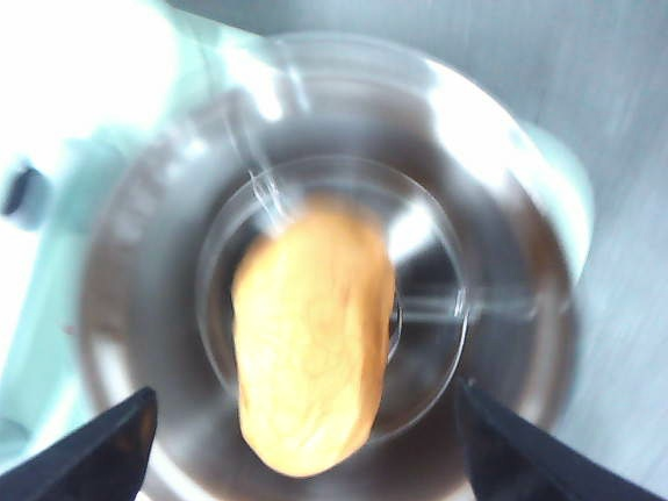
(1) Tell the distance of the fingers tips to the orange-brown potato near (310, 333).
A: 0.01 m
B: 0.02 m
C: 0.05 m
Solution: C
